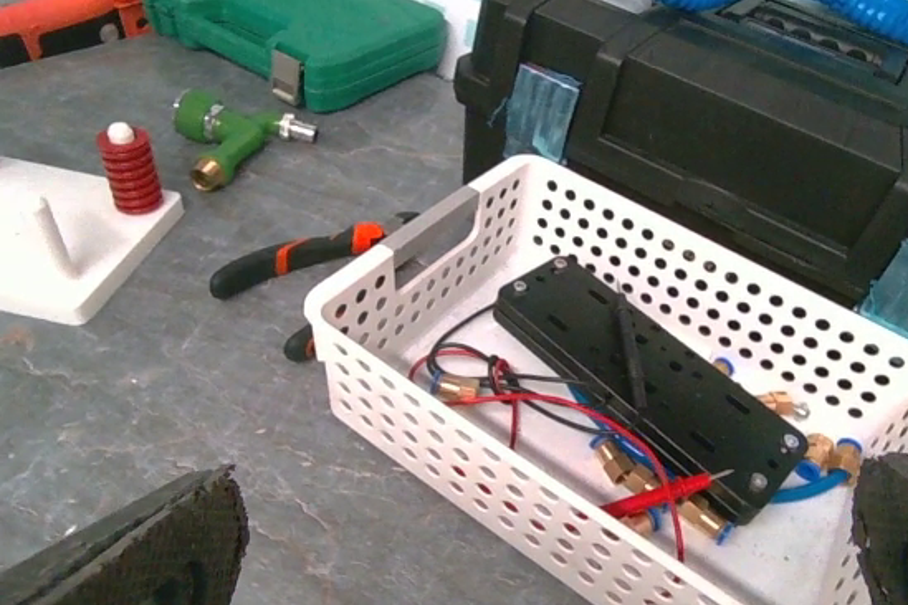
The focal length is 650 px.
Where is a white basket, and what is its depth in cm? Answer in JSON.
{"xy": [773, 600], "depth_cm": 31.8}
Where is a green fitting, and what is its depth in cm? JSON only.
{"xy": [204, 119], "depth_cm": 50.3}
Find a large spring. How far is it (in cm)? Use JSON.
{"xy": [126, 152], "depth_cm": 39.9}
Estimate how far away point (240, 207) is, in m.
0.473
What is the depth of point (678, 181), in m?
0.393
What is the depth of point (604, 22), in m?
0.392
